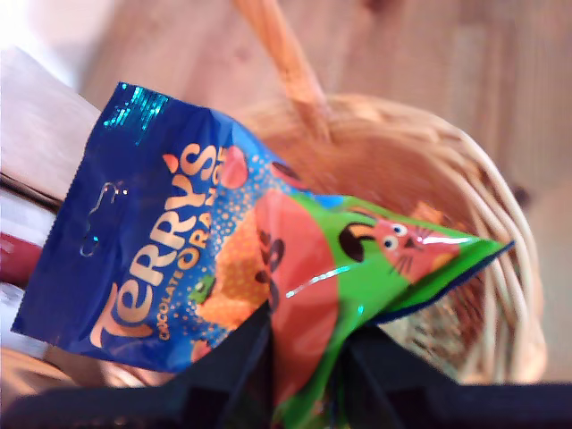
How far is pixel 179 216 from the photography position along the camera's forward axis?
13.3cm

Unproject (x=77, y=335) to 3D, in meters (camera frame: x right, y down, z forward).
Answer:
(-0.076, 0.041, 0.144)

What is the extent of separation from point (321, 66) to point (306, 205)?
1.027 feet

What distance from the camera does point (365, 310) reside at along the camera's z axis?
0.089m

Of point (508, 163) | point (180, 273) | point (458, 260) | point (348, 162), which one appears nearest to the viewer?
point (458, 260)

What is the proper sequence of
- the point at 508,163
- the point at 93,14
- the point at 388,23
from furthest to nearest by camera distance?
the point at 93,14
the point at 388,23
the point at 508,163

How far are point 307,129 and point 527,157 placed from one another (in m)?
0.165

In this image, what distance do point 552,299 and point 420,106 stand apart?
16.8 cm

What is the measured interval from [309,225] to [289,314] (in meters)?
0.022

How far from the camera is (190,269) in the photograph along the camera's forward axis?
126mm

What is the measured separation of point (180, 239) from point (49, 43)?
520mm

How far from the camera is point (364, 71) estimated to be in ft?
1.178

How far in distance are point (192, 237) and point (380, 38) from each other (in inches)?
12.21

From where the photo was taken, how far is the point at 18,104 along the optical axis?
0.390 m

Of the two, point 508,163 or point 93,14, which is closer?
point 508,163

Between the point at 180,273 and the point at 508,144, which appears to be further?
the point at 508,144

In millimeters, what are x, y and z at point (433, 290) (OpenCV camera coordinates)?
(32, 16, 92)

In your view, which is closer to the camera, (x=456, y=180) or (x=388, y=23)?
(x=456, y=180)

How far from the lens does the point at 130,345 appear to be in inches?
5.31

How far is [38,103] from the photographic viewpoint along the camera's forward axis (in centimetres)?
40.7

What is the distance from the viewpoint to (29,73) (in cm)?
39.8

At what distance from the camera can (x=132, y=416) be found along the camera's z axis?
5.3 cm

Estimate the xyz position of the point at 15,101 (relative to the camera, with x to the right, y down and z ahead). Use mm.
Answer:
(-264, -113, 387)
